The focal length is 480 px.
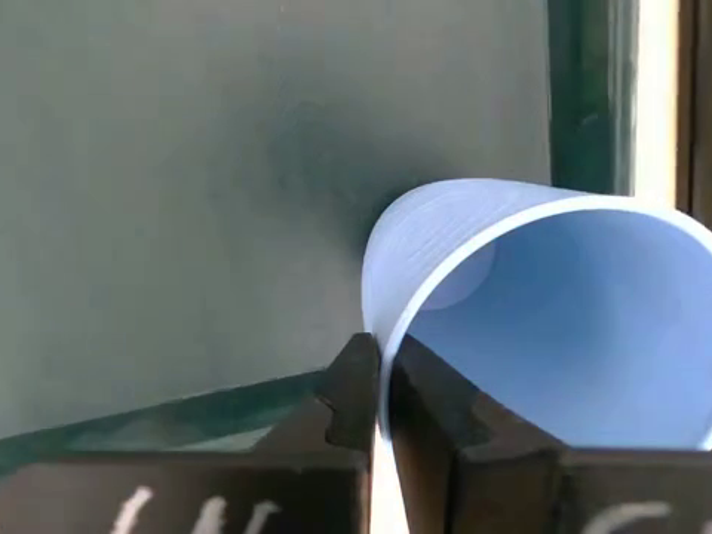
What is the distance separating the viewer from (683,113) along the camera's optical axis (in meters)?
0.173

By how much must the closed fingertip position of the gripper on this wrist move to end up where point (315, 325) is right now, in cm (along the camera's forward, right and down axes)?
(8.7, -2.1, 0.5)

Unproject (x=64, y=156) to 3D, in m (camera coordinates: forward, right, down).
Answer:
(0.163, -0.103, -0.039)

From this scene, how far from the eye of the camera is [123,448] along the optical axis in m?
0.195

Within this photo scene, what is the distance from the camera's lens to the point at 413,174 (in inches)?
7.11

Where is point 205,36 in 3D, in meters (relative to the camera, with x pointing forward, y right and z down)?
(0.156, -0.050, -0.076)

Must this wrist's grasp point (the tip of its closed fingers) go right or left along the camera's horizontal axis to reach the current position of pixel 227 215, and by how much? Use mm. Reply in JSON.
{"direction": "left", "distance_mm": 52}

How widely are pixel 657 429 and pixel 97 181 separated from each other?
18.4 cm

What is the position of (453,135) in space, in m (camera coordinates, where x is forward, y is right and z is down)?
(0.177, 0.035, -0.048)

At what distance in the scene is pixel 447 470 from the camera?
6.2 cm

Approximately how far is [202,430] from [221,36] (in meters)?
0.152

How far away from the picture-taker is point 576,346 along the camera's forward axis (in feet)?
0.478

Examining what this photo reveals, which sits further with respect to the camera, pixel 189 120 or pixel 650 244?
pixel 189 120

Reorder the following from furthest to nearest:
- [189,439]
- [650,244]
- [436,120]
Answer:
[189,439] → [436,120] → [650,244]

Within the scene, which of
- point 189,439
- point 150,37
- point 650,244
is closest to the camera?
point 650,244

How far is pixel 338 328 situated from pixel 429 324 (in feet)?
0.122

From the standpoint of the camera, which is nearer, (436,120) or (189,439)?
(436,120)

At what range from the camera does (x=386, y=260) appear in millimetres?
128

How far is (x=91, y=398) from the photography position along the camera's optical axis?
196mm

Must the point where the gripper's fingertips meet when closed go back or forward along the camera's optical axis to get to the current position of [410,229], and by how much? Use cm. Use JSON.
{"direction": "forward", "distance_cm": 1.9}

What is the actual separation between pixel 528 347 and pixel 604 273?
0.035 metres

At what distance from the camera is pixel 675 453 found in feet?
0.123

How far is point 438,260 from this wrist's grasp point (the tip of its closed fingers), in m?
0.031

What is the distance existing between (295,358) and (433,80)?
0.392 ft

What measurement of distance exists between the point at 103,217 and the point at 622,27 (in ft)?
0.624

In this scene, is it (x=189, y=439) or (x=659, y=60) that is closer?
(x=659, y=60)

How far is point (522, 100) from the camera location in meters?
0.176
